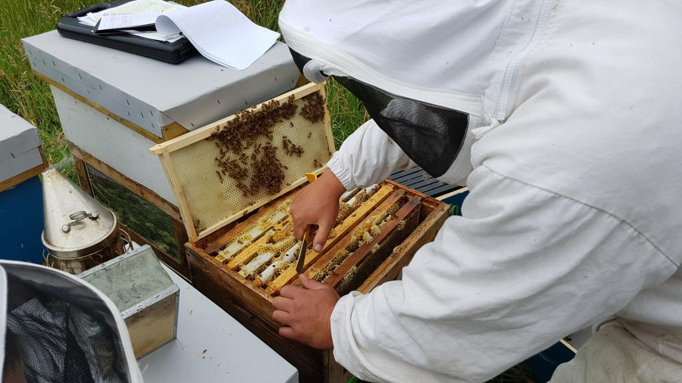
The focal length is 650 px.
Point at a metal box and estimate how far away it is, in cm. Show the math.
Pixel: (140, 296)
Edges: (118, 257), (166, 343)
Span in pixels = √((166 - 118)² + (343 - 257)²) = 98 px
Physical span ≈ 16.8 cm
Distance = focal length · physical span / span in pixels = 650 · 16.8 / 98 = 111.4 cm
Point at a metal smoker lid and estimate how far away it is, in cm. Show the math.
Pixel: (74, 218)
Edges: (42, 172), (96, 252)
Span in pixels = √((96 - 42)² + (252 - 172)²) = 97 px
Physical span ≈ 18.7 cm
Distance = focal length · physical span / span in pixels = 650 · 18.7 / 97 = 125.3 cm
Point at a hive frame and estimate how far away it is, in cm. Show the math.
Pixel: (205, 135)
Edges: (174, 194), (327, 108)
Span in pixels = √((327 - 174)² + (194 - 108)²) = 176 px
Physical span ≈ 38.7 cm
Distance = focal length · physical span / span in pixels = 650 · 38.7 / 176 = 142.9 cm
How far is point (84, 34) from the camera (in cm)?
155.7
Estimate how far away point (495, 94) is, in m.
0.903
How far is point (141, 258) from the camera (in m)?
1.147
